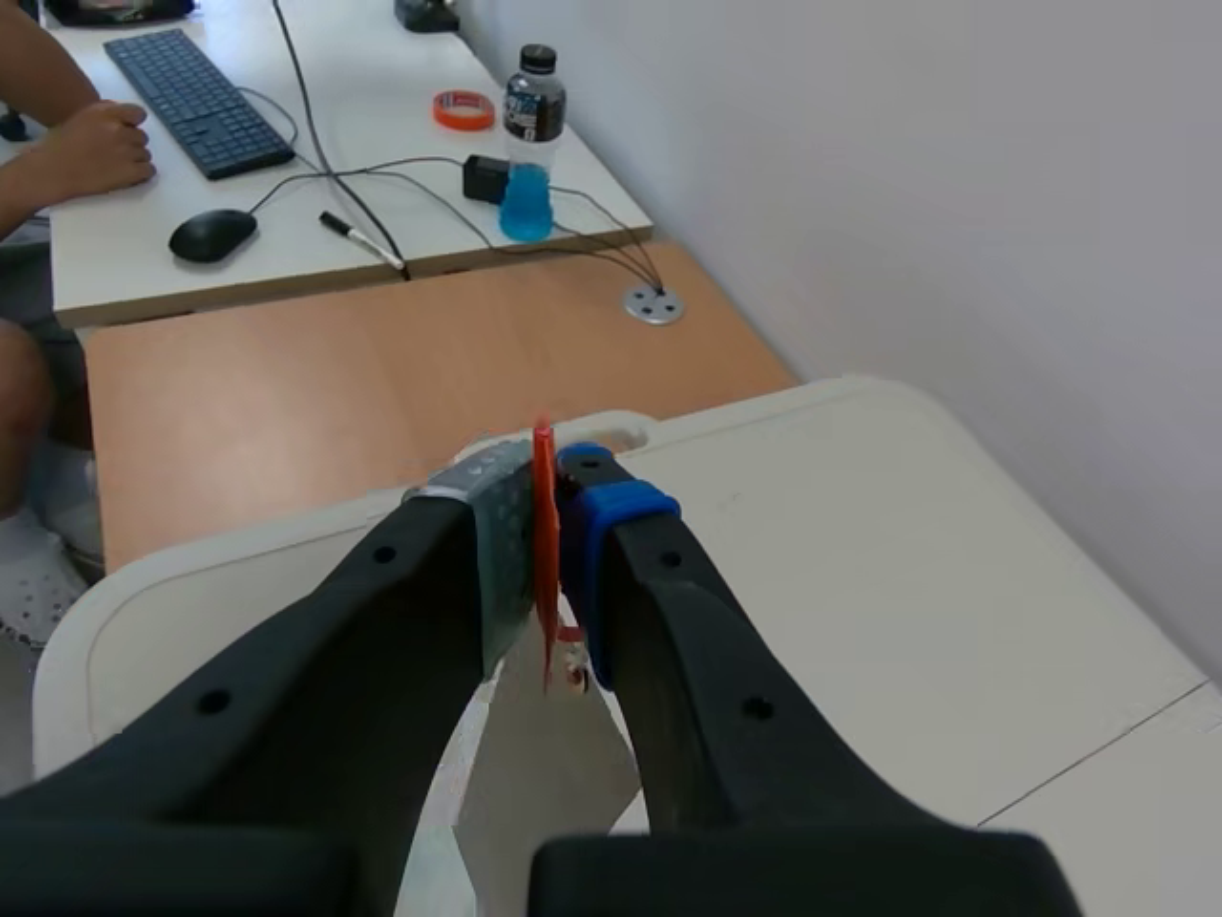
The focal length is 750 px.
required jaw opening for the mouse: 5.5 centimeters
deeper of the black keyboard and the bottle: The black keyboard
